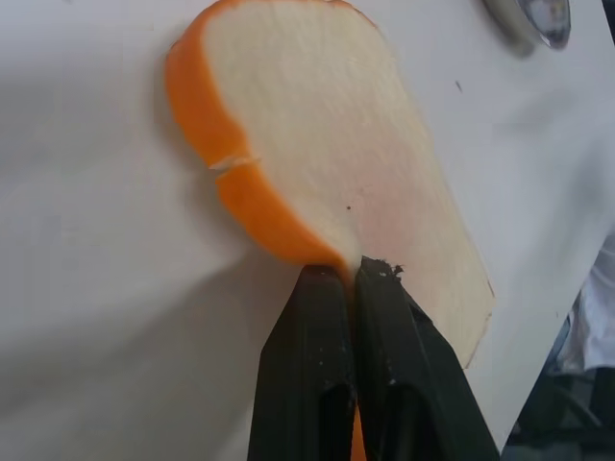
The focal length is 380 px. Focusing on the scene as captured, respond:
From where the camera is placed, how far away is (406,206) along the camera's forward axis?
0.126 meters

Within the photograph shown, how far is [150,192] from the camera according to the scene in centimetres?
8.4

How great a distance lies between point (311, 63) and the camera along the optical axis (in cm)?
10.2

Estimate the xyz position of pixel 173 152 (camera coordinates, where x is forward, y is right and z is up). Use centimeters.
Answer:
(8.7, -3.1, 1.8)

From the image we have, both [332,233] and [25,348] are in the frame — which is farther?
[332,233]

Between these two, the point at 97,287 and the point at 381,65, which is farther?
the point at 381,65

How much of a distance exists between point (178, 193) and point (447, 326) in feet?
0.332

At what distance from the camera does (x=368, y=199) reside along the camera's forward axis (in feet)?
0.362

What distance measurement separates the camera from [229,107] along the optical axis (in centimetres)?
8.0

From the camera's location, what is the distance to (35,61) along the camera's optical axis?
75 millimetres

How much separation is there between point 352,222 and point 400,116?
52 mm

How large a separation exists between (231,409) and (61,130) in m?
0.072

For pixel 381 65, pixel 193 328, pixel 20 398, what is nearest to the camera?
pixel 20 398

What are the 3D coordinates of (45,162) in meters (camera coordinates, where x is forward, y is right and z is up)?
(0.074, -0.052, 0.014)

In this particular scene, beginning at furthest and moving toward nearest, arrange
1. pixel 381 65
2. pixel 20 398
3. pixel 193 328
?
pixel 381 65, pixel 193 328, pixel 20 398

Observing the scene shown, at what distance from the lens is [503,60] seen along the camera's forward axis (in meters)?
0.255

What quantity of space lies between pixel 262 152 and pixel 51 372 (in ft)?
0.195

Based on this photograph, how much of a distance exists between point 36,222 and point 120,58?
0.134 ft

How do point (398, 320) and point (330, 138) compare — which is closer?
point (398, 320)

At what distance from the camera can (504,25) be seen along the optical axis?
24.5 cm

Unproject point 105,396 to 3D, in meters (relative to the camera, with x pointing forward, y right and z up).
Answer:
(0.074, -0.040, -0.033)

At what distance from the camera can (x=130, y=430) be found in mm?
76

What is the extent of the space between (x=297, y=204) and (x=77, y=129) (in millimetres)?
49
